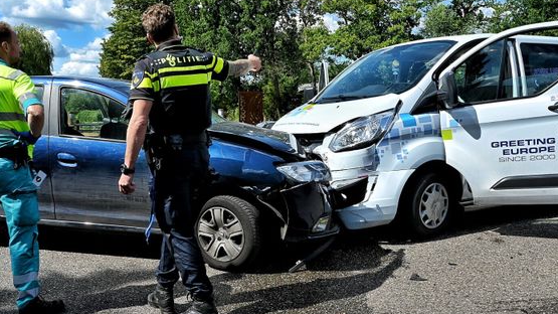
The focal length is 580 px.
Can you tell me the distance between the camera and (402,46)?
6494 mm

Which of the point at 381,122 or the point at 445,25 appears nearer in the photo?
the point at 381,122

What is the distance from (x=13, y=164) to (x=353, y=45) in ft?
112

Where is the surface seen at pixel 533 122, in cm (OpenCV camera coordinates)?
(250, -34, 573)

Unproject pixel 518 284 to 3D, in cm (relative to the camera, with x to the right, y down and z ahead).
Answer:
(177, 94, 429)

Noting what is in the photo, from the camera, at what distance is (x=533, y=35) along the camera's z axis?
6381mm

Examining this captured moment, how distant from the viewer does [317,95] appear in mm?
6712

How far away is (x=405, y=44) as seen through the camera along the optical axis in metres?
6.46

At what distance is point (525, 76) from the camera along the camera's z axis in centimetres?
600

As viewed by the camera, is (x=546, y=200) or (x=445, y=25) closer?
(x=546, y=200)

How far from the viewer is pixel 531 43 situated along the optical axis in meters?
6.26

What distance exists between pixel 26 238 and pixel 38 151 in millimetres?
1530

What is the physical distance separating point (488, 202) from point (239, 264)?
8.73 feet

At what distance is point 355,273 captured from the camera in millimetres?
4613

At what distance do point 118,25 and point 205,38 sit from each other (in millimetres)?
14316

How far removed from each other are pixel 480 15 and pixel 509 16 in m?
1.77

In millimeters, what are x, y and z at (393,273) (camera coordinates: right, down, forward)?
(914, 927, 4602)

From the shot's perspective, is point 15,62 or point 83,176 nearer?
point 15,62

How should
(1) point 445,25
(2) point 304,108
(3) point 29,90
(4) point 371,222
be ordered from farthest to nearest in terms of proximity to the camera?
(1) point 445,25 > (2) point 304,108 > (4) point 371,222 > (3) point 29,90

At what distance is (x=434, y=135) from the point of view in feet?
18.2

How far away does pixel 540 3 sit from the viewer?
37.1m

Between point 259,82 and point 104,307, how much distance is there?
4437 cm

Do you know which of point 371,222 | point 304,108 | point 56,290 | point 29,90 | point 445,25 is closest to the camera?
point 29,90
